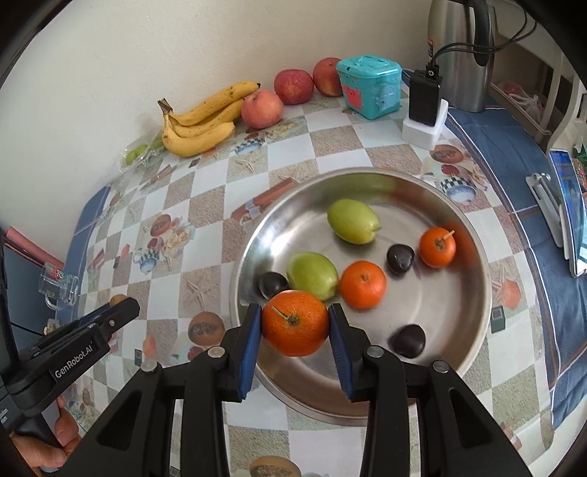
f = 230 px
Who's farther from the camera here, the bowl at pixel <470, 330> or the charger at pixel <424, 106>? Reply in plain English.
Of the two, the bowl at pixel <470, 330> and the charger at pixel <424, 106>, the farther is the charger.
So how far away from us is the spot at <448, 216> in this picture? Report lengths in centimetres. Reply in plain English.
The distance between the lens and the spot at <448, 216> is 17.4 cm.
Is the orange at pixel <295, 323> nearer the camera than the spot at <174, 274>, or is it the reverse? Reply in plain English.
Looking at the orange at pixel <295, 323> and the spot at <174, 274>, the camera sits closer to the orange at pixel <295, 323>.
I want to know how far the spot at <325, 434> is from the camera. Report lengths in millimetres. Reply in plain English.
The spot at <325, 434> appears at a camera distance of 152 mm.
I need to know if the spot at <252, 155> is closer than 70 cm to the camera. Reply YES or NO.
YES
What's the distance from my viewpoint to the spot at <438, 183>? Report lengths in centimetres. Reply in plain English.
The spot at <438, 183> has a depth from the camera of 21.4 cm.
